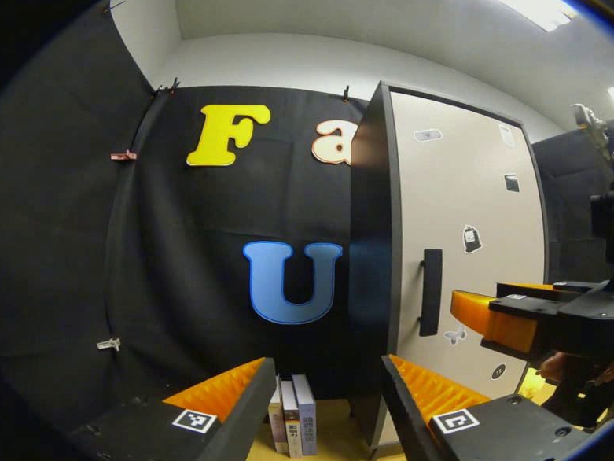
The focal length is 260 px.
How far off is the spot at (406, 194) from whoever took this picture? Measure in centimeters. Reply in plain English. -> The spot at (406, 194) lies at roughly 37.3 centimetres from the camera.
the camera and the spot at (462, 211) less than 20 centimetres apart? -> Nope.
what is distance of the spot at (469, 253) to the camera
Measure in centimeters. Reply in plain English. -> The range from the camera to the spot at (469, 253) is 35.6 centimetres.
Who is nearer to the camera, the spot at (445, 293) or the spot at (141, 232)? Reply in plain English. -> For the spot at (445, 293) versus the spot at (141, 232), closer to the camera is the spot at (445, 293).
